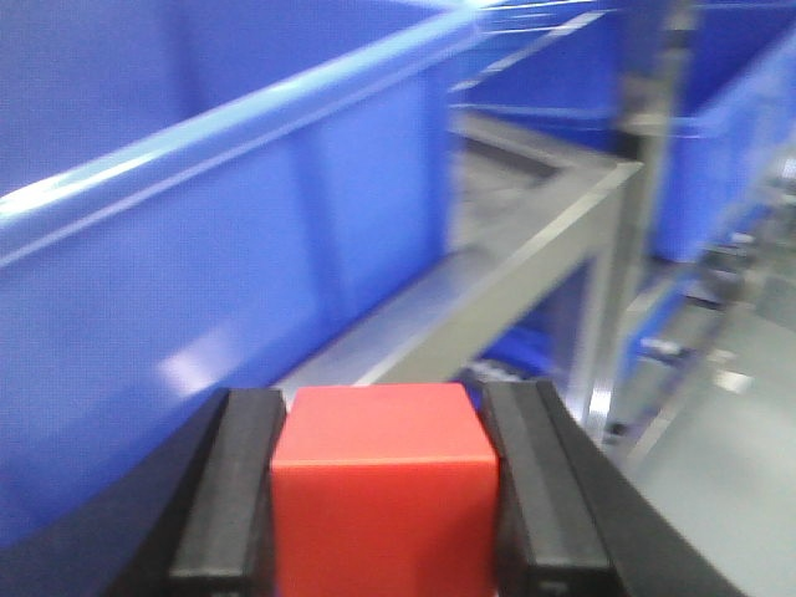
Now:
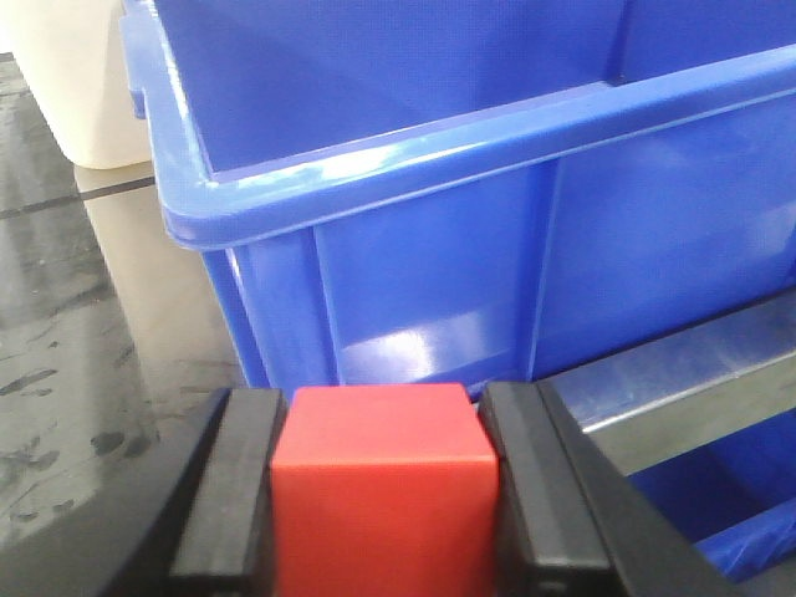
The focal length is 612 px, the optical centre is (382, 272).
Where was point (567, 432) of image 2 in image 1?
on the gripper
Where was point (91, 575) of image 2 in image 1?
on the gripper
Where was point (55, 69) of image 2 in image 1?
out of view
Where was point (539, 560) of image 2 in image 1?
on the gripper
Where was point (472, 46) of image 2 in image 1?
[58, 155]
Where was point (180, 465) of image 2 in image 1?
on the gripper
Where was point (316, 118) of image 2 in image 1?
out of view
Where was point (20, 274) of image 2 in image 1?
out of view
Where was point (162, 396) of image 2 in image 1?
out of view
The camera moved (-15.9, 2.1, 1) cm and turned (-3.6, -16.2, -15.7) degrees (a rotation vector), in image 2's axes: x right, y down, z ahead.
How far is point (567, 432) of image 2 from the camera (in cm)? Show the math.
Match in image 1: it moves with the camera, so can't triangulate
Estimated depth ≈ 9.4 cm
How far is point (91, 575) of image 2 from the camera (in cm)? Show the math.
Match in image 1: it moves with the camera, so can't triangulate
Estimated depth ≈ 6.1 cm
